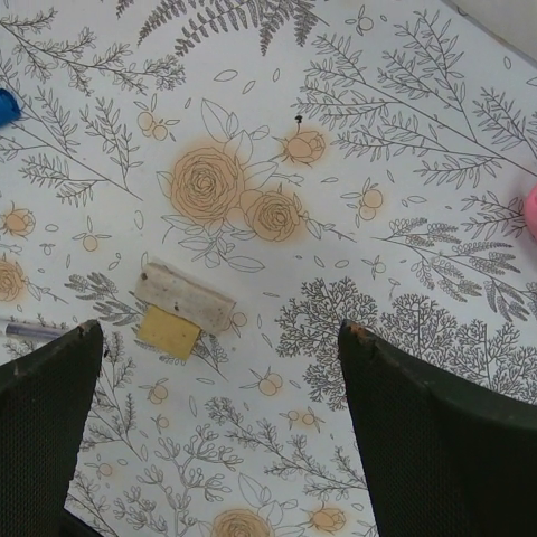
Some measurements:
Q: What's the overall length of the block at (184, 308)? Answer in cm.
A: Roughly 5.5 cm.
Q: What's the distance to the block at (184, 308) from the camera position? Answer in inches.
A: Roughly 9.6 in.
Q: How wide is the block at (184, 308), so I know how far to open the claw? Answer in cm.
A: Roughly 2.3 cm.
